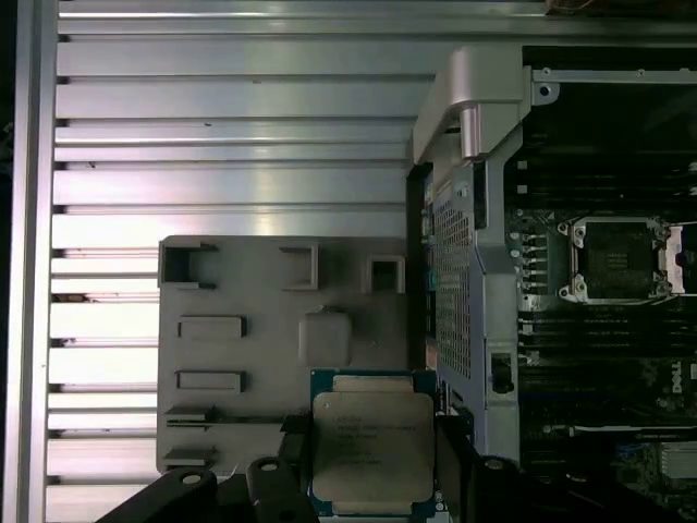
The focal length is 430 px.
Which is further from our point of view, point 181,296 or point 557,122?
point 181,296

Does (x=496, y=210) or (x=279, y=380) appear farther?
(x=279, y=380)

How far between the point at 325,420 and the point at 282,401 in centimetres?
23.9

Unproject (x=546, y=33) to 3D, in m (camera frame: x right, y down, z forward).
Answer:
(0.185, -0.218, 0.399)

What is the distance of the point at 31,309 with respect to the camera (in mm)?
380

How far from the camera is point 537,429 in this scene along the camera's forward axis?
1.167 ft

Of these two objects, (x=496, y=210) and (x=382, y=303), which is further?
(x=382, y=303)

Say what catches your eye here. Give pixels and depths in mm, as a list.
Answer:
- grey fixture tray [251, 360]: 372 mm
- motherboard socket [615, 259]: 366 mm

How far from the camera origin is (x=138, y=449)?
0.375 m

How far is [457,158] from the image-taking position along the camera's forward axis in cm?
24.4

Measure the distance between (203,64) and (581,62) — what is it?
31.6cm

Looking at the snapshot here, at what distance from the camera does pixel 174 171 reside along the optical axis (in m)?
0.387

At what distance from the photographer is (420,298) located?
36.8 centimetres

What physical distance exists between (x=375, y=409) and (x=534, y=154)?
1.009ft

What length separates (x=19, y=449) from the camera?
371 mm

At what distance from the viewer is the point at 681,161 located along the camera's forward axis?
1.213ft

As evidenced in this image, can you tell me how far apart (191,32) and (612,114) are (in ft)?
1.172

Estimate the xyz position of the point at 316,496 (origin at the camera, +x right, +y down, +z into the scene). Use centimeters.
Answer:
(-1.1, 7.8, 14.6)
